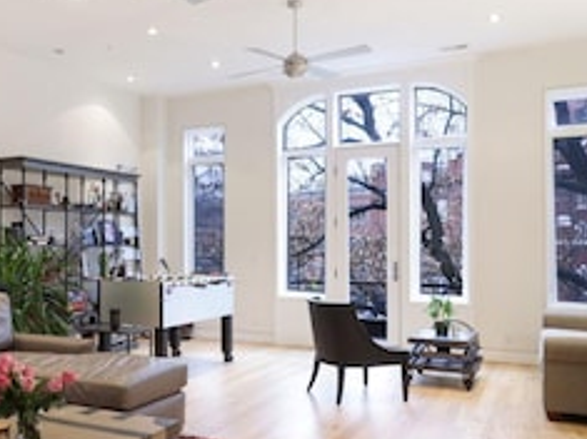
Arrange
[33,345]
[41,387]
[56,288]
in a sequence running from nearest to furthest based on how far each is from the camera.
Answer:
[41,387]
[33,345]
[56,288]

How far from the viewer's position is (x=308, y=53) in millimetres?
7362

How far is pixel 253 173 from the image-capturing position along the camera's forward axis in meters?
8.78

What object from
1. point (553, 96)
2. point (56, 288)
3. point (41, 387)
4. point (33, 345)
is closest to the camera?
point (41, 387)

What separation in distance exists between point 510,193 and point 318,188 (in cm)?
214

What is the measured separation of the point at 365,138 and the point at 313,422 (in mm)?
4346

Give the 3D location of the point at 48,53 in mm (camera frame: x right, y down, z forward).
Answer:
(-2683, -1818, 6923)

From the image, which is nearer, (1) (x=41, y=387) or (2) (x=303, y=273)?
(1) (x=41, y=387)

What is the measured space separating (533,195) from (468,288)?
1174 millimetres

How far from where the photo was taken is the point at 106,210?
7.90 meters

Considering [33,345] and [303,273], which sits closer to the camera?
[33,345]

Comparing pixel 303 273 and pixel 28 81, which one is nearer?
pixel 28 81

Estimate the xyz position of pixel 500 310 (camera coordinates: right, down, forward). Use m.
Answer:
(2.09, 0.98, 7.78)

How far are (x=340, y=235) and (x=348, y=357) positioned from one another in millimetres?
2992

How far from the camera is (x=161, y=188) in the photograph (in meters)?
9.07

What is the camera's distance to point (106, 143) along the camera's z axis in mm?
8248

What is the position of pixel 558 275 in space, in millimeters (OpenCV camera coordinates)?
(2618, 596, 7710)

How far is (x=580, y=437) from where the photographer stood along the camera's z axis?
4981 millimetres

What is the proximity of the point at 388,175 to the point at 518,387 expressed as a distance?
282cm

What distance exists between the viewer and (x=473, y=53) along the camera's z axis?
7804 mm

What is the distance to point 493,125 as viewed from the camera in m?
7.81

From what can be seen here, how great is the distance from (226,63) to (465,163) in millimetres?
2873

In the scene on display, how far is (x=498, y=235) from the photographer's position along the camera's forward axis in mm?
7799
